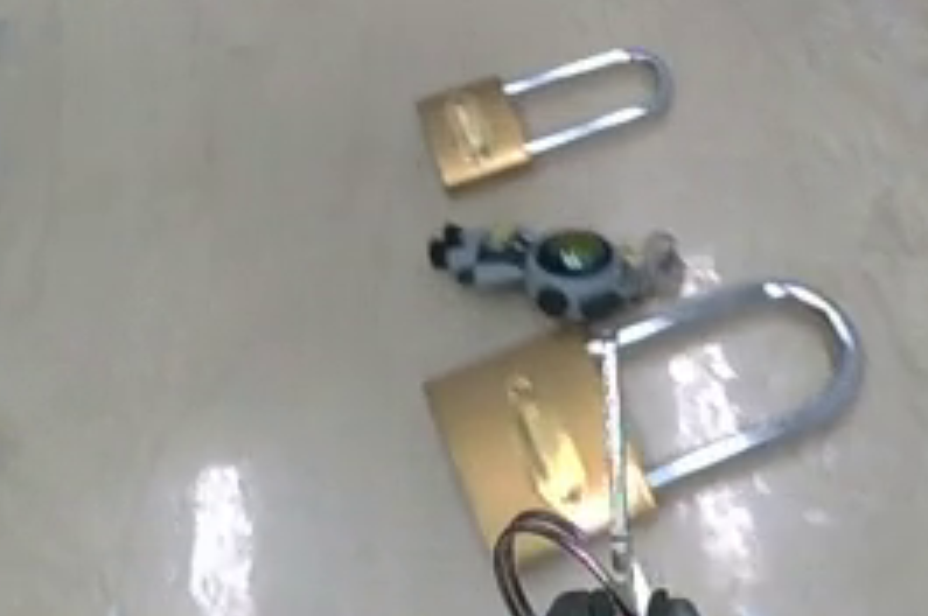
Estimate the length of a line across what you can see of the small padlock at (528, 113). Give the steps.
Actual size ≈ 7.6 cm
Edge pixels: (427, 148), (666, 68)
Size in the image = √((666 - 427)² + (148 - 68)²) = 252 px
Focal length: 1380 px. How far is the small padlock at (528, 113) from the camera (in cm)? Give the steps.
Depth = focal length × actual size / size in the image = 1380 × 7.6 / 252 = 41.6 cm
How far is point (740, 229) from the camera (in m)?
0.40
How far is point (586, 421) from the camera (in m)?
0.36
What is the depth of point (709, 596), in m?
0.36
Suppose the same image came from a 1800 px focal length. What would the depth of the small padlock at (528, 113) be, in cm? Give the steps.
Depth = focal length × actual size / size in the image = 1800 × 7.6 / 252 = 54.3 cm
